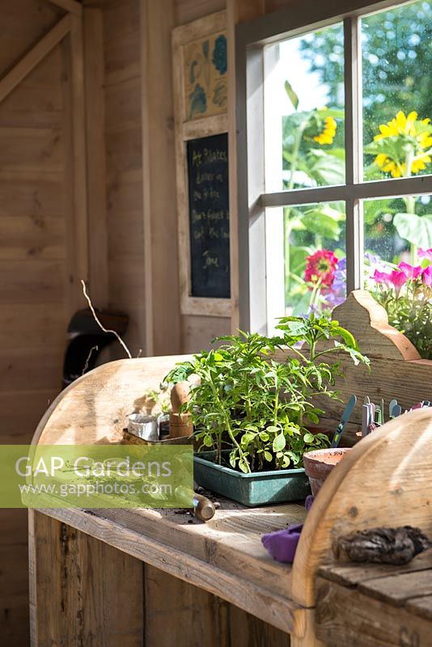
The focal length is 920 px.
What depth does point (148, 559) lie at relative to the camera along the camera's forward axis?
181 cm

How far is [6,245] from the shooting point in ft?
12.3

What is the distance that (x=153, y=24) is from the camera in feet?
10.5

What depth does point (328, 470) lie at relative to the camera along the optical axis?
1714mm

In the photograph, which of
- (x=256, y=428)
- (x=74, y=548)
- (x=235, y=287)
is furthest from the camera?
(x=235, y=287)

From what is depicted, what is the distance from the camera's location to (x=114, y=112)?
12.1 ft

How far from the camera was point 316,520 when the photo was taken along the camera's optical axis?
55.6 inches

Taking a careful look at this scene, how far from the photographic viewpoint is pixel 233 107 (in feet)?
9.35

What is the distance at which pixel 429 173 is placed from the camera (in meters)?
2.27

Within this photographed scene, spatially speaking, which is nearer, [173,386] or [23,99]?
[173,386]

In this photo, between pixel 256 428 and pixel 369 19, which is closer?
pixel 256 428

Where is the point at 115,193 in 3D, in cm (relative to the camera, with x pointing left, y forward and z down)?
(40, 370, -52)

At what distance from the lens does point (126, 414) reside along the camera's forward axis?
237 centimetres

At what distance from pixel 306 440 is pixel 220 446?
0.20 m

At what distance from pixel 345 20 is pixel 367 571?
1.60m

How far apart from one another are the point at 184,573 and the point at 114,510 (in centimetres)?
30

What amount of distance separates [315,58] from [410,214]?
1.95 feet

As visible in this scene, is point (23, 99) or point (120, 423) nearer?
point (120, 423)

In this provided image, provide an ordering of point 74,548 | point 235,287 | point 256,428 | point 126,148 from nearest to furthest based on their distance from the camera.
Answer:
point 256,428, point 74,548, point 235,287, point 126,148

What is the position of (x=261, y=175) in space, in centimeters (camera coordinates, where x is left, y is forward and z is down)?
(-14, 284, -45)

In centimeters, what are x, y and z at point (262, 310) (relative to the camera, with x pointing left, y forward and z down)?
(-14, 287, -4)

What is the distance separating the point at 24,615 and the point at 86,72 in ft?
7.14

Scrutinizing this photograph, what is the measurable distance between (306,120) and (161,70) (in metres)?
0.77
